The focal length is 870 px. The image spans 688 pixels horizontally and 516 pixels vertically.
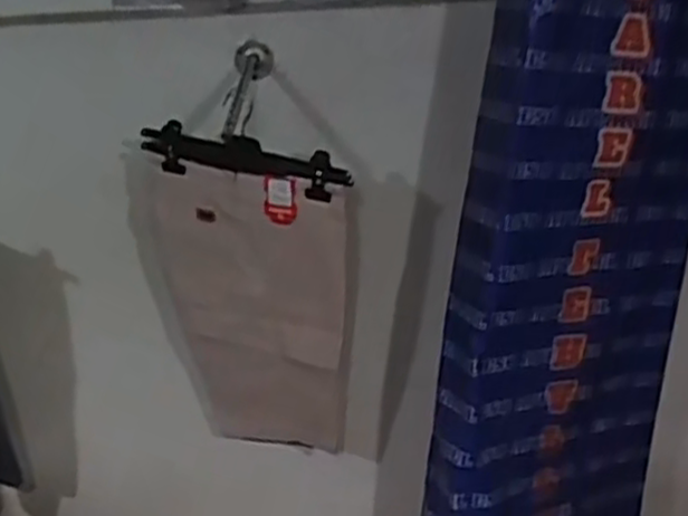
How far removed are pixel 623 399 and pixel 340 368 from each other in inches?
17.70

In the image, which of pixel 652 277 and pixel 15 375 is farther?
pixel 15 375

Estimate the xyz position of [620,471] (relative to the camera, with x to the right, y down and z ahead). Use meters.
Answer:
(0.454, 0.351, 1.424)

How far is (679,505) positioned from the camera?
1525 millimetres

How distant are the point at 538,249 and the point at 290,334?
1.415ft

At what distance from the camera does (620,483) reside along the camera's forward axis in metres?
1.430

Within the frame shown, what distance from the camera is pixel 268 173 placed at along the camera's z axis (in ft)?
4.157

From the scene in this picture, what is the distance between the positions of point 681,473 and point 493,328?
1.814 feet

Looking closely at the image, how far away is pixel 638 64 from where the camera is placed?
3.478 ft

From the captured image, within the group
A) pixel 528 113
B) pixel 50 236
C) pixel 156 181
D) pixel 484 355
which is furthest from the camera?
pixel 50 236

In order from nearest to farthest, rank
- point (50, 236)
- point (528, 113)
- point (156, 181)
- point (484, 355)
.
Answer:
point (528, 113) → point (484, 355) → point (156, 181) → point (50, 236)

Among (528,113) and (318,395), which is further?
(318,395)

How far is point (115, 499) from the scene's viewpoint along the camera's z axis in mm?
1653

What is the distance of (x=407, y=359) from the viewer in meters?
1.417

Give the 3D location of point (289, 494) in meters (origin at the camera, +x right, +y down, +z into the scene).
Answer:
(-0.101, 0.442, 1.622)

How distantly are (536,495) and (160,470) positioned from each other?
70.3 cm

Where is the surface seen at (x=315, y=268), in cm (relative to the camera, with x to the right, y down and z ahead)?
(-4.4, 1.6, 132.8)

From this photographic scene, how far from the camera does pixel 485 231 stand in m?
1.144

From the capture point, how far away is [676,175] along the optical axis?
118.9cm

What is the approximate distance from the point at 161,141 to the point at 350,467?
67.8 cm

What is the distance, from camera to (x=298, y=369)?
1.391m

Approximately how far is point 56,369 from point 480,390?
803 mm

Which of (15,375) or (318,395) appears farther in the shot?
(15,375)
